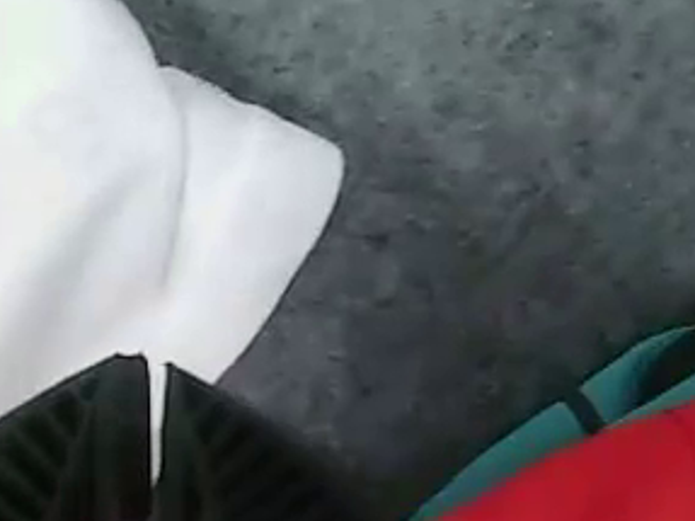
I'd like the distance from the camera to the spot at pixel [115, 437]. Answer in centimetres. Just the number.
11.8

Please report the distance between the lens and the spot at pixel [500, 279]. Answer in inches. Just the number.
9.4

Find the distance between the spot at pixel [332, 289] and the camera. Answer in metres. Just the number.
0.226

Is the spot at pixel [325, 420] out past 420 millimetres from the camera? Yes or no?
no

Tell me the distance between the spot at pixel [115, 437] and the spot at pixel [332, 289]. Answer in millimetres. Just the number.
111

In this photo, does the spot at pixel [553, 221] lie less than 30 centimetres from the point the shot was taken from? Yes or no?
yes

